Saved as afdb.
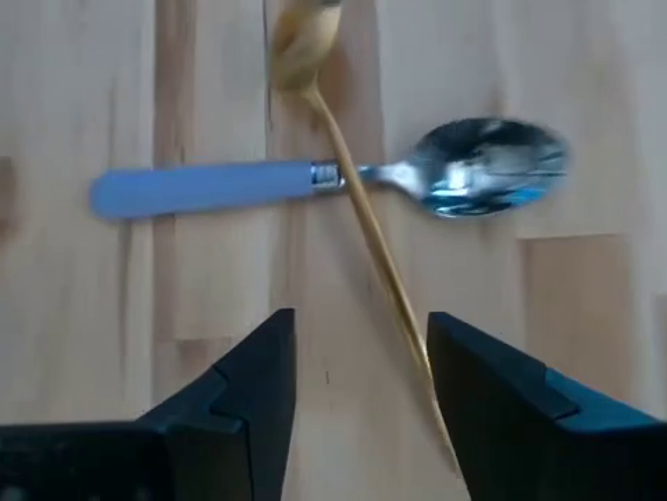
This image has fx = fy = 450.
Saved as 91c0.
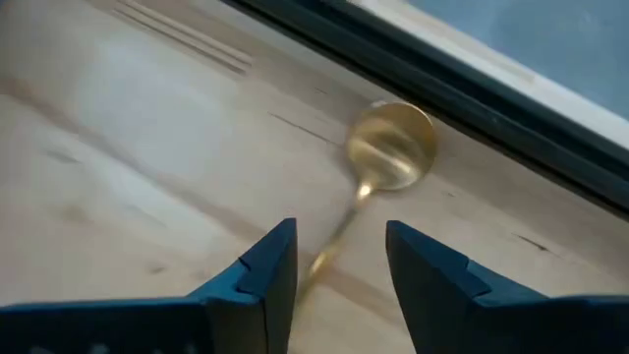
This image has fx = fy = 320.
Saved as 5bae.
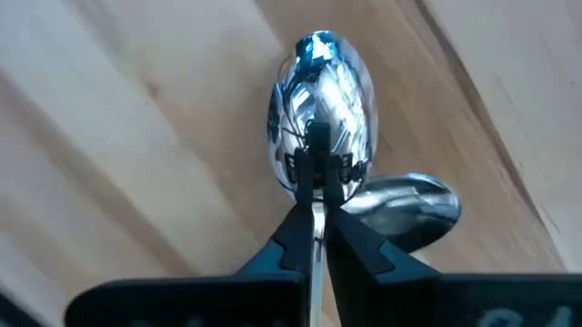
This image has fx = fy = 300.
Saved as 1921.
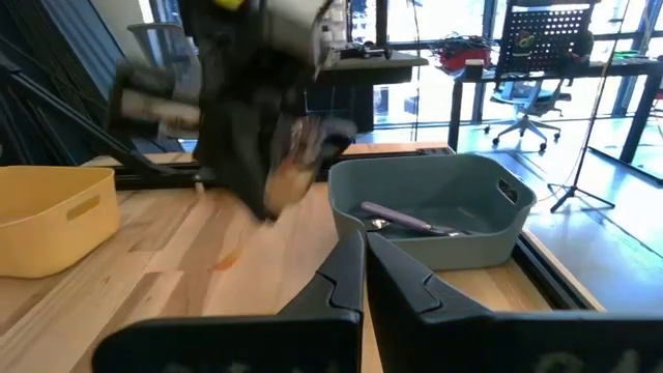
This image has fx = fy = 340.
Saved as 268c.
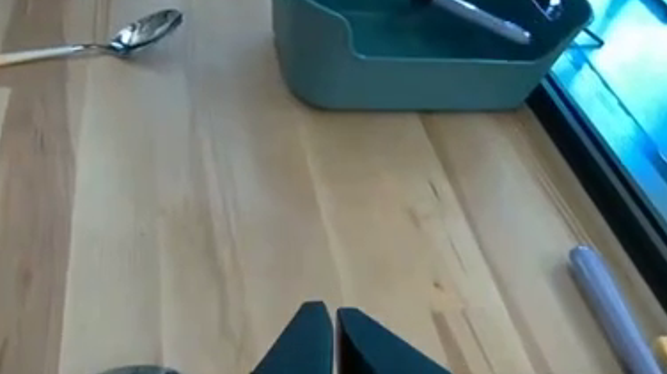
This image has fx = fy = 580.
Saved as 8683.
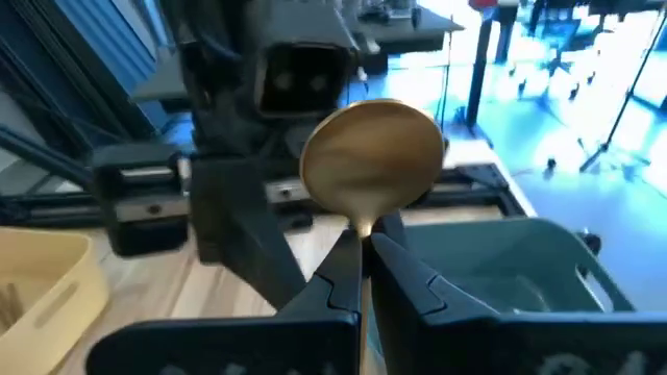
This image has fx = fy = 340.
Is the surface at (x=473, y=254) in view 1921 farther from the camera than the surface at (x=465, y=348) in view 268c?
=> Yes
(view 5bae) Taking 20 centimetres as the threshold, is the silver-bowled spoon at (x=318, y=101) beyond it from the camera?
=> No
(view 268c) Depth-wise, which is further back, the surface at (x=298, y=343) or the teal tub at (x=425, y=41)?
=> The teal tub at (x=425, y=41)
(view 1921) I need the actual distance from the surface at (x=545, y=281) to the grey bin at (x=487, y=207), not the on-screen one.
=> 11.8 centimetres
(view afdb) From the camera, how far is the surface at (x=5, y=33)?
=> 17.9 centimetres
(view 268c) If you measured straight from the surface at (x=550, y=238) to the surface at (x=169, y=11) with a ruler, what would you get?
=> 29.5 centimetres
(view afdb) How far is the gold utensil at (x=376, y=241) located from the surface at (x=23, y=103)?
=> 14.9 centimetres
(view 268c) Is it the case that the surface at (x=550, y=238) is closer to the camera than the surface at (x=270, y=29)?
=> Yes
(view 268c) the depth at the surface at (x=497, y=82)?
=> 40.4 centimetres
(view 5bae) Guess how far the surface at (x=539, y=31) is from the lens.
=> 8.7 centimetres
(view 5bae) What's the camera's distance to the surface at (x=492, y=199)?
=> 10.6 centimetres
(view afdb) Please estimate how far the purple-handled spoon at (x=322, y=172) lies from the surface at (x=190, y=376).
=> 8.5 centimetres
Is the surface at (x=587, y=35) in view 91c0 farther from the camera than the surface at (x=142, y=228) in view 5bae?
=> Yes
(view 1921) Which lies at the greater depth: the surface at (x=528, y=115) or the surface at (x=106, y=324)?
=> The surface at (x=528, y=115)
